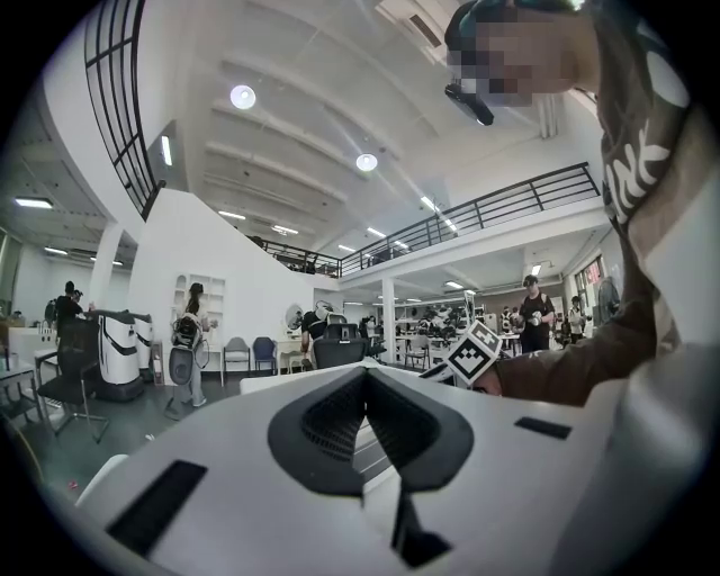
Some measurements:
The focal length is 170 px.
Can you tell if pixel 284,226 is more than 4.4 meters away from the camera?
yes
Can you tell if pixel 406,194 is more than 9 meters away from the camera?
no
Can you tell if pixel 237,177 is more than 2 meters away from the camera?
yes
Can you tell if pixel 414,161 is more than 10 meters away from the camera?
no
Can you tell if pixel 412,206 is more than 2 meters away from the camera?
yes
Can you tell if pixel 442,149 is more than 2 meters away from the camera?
yes
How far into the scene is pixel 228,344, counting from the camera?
approx. 2.64 meters
